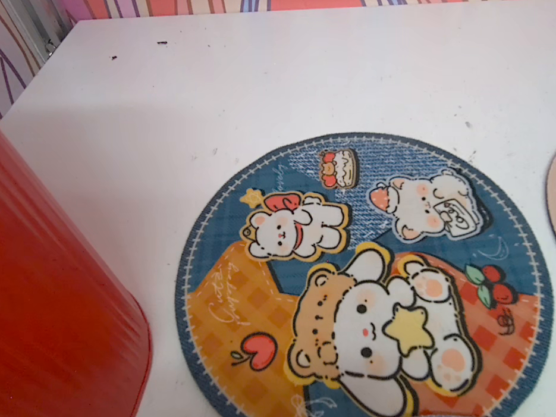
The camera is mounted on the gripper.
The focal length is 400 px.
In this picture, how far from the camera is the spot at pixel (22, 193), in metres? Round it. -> That's 0.12 metres.
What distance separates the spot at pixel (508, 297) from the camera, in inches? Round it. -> Its depth is about 7 inches.
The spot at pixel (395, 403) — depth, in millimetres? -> 152 millimetres.
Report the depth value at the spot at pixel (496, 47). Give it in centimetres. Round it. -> About 31 centimetres.
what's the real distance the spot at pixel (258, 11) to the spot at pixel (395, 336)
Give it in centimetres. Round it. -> They're about 35 centimetres apart.
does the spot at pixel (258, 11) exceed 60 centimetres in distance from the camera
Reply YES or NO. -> NO
